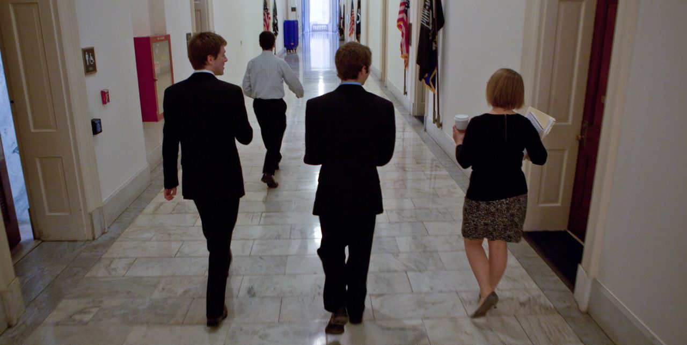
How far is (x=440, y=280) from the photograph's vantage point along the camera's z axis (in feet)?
11.7

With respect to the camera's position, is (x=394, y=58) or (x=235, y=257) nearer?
(x=235, y=257)

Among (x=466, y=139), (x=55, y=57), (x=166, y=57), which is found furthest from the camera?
(x=166, y=57)

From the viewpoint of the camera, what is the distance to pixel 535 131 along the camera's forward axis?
8.96ft

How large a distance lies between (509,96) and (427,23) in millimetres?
4600

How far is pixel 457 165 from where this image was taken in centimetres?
620

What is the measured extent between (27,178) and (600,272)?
4.07 meters

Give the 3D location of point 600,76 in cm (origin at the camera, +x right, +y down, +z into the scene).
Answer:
(190, -71, 387)

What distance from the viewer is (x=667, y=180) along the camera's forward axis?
2.40m

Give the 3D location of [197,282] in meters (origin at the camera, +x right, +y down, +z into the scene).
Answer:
(-0.99, 0.75, 3.54)

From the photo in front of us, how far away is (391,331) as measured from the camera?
2982mm

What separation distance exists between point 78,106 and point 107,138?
0.59 meters

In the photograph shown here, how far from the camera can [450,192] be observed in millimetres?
5328

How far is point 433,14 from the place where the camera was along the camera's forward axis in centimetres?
690

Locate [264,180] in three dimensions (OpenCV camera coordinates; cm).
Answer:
(-83, 9, 550)

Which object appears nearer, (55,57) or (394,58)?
(55,57)

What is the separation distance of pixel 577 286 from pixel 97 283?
313cm

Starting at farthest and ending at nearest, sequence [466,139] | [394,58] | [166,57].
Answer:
[394,58] → [166,57] → [466,139]

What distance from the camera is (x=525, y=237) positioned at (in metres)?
4.21

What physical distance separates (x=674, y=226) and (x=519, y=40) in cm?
238

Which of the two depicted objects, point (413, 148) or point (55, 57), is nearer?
point (55, 57)

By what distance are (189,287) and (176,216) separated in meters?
1.37

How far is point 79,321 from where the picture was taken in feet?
10.2
